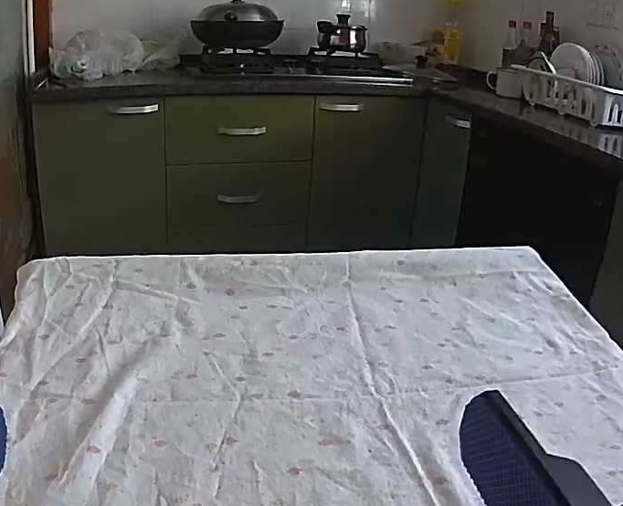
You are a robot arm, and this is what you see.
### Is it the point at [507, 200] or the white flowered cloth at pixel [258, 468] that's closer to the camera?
the white flowered cloth at pixel [258, 468]

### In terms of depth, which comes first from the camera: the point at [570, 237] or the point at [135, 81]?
the point at [570, 237]

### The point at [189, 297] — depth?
~57.0 centimetres

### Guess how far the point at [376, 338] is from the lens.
~53.6 centimetres

